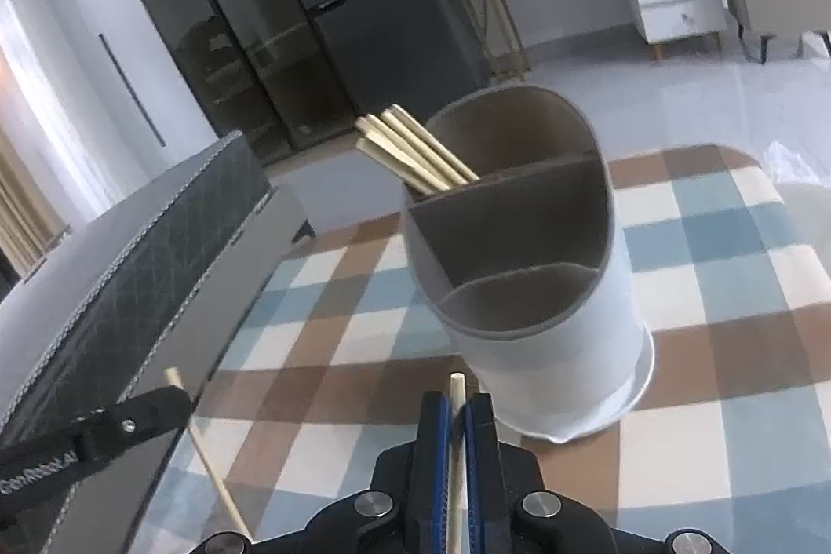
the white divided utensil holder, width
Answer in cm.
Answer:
10.2
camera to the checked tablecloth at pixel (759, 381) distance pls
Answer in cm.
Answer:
24.5
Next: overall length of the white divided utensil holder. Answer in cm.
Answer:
20.1
